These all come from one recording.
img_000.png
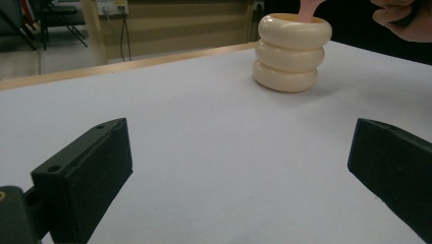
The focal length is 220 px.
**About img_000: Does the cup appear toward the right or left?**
Right

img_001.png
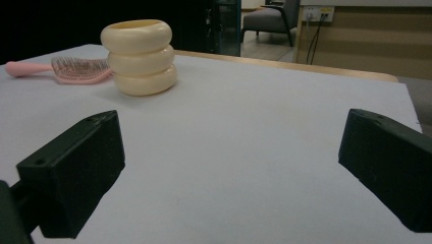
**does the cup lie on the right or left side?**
Left

